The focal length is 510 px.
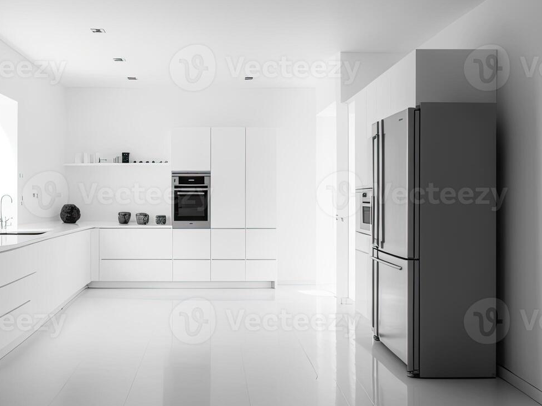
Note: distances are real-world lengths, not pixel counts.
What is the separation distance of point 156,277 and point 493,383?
14.4 feet

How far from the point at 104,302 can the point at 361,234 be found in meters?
3.10

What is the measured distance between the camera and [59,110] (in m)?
6.94

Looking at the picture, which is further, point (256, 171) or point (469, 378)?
point (256, 171)

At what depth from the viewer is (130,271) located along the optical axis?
673 cm

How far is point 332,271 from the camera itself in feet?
23.9

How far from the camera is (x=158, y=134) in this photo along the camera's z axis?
738 centimetres

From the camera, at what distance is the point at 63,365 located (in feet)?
12.1

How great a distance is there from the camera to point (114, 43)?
5.11m

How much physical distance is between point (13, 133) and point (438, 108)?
14.1 ft

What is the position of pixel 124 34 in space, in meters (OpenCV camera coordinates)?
(-1.39, -1.60, 4.79)

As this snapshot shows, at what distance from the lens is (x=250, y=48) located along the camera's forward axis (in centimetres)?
545

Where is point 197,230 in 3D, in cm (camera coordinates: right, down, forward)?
(-99, 37, 682)

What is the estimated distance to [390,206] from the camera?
3.99 m

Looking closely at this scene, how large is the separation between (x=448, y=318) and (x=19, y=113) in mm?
4720

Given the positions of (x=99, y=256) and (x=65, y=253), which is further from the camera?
(x=99, y=256)

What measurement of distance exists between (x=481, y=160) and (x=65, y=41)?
397 centimetres

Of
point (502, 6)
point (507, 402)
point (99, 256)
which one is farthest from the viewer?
point (99, 256)

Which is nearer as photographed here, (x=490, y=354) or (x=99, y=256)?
(x=490, y=354)

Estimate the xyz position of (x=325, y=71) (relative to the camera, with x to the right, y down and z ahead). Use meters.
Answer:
(0.66, -1.62, 6.43)

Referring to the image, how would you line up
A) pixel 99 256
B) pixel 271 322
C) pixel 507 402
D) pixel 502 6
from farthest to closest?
1. pixel 99 256
2. pixel 271 322
3. pixel 502 6
4. pixel 507 402

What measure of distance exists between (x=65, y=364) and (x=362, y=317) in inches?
119

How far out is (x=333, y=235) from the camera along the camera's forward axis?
23.3 feet
